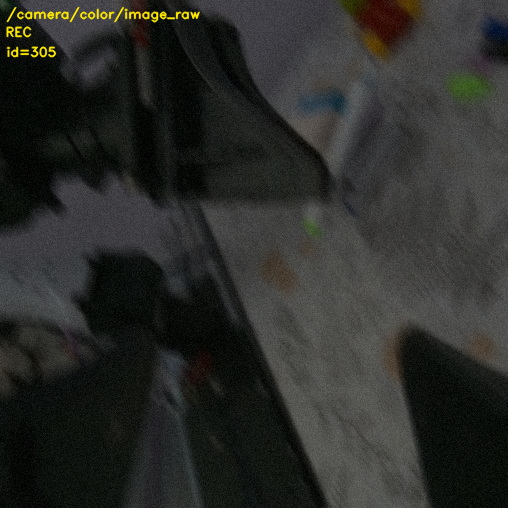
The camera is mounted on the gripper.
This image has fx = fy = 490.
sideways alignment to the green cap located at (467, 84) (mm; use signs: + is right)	149
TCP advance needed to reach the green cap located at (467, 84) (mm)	278
